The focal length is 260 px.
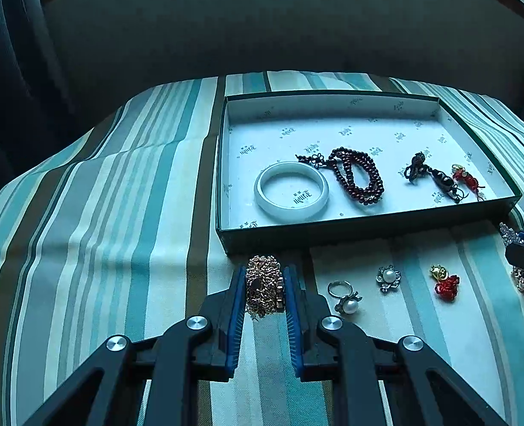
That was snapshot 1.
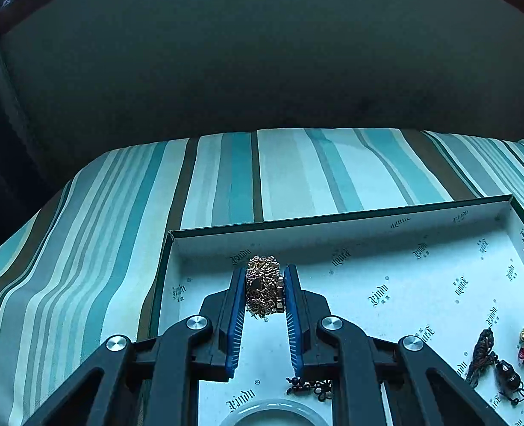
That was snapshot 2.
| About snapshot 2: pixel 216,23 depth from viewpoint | 41 cm |
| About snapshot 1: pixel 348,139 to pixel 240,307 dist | 26 cm |
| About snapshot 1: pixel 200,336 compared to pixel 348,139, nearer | pixel 200,336 |
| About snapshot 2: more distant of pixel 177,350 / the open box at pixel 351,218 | the open box at pixel 351,218 |
